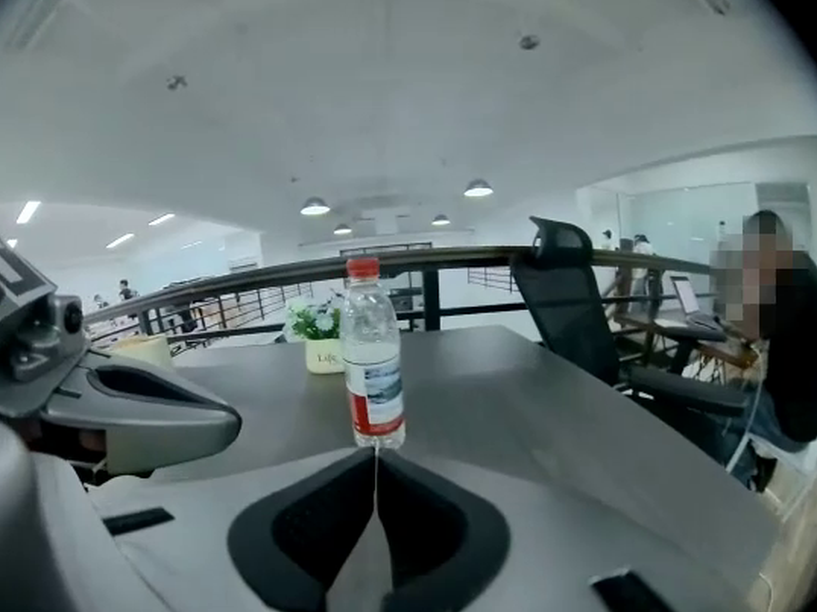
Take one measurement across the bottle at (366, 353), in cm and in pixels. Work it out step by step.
True size ≈ 5.4 cm
Edges: (341, 355), (399, 351)
Size in pixels = √((399 - 341)² + (355 - 351)²) = 58 px
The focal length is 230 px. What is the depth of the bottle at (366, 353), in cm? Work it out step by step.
Distance = focal length · true size / size in pixels = 230 · 5.4 / 58 = 21.4 cm
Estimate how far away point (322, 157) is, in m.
3.22
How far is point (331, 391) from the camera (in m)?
0.41
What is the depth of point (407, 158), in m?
3.47
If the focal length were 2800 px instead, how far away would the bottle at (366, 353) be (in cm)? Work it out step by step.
Distance = focal length · true size / size in pixels = 2800 · 5.4 / 58 = 260.7 cm
